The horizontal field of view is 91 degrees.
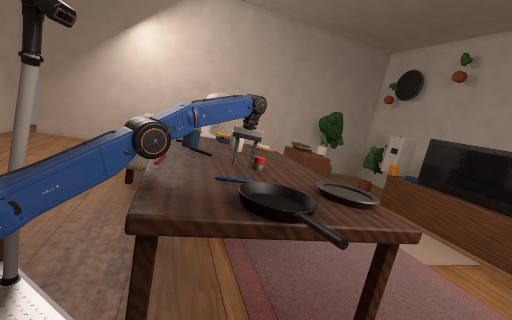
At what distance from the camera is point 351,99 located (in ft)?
19.313

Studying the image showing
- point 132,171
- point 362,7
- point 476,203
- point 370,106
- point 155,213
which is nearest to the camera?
point 155,213

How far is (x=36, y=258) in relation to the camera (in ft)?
4.758

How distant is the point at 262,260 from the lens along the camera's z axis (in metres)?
1.850

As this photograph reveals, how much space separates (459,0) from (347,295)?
3982mm

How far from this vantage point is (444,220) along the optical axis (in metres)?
3.206

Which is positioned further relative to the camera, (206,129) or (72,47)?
(72,47)

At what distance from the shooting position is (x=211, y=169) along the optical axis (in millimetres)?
1008

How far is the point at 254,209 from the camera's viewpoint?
64.2cm

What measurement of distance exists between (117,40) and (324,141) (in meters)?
3.917

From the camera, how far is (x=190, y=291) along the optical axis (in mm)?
1444

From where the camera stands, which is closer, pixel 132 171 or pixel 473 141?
pixel 132 171

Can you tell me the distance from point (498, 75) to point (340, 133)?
98.24 inches

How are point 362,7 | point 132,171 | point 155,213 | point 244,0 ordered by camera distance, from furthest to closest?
point 244,0
point 362,7
point 132,171
point 155,213

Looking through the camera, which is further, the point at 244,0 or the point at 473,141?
the point at 244,0

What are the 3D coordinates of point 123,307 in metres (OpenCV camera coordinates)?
(-0.651, 0.725, 1.249)

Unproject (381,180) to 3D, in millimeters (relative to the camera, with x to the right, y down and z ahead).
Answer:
(2806, 458, 5685)

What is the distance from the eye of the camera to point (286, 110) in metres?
5.477

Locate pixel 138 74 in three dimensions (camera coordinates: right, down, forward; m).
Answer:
(-2.077, -1.512, 4.495)

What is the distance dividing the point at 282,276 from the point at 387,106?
536.4cm

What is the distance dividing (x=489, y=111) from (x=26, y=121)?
17.626 feet

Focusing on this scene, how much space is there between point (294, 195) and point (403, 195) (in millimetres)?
3657

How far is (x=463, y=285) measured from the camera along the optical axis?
2.145 metres
